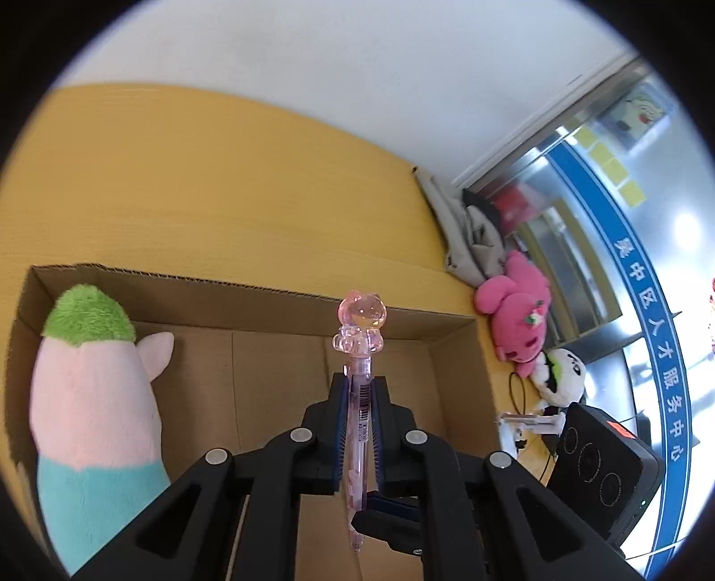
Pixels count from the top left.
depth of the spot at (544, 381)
Roughly 50.3 cm from the viewpoint.
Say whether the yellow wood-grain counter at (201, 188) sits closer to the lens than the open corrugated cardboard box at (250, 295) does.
nope
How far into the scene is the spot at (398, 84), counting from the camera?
It's 45.8 cm away.
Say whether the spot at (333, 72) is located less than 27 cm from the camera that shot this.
nope
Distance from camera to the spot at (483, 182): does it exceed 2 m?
nope
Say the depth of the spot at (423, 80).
Maybe 44.8 cm.
